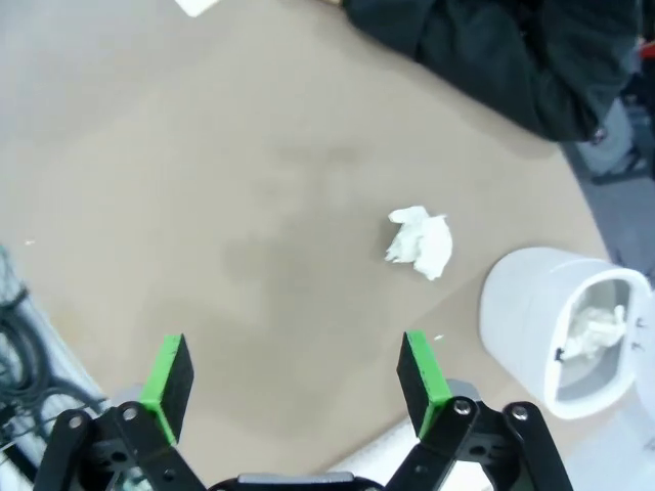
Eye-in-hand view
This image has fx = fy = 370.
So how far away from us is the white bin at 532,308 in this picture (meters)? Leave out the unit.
0.275
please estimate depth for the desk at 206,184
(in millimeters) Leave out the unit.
340
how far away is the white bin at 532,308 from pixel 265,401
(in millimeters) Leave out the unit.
283
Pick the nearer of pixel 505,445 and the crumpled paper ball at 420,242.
pixel 505,445
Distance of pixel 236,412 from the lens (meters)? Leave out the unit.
0.378
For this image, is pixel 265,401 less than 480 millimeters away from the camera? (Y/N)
Y.
